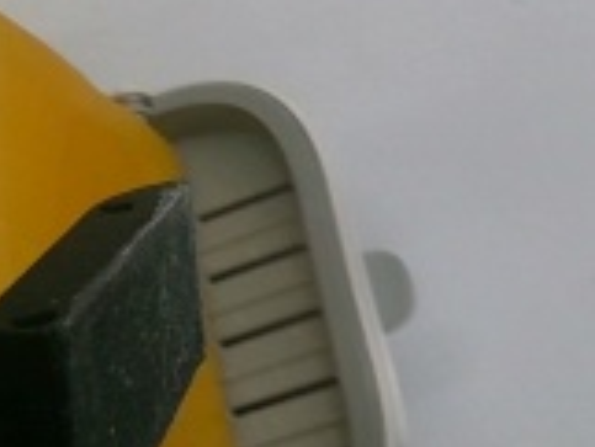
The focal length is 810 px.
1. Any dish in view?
yes
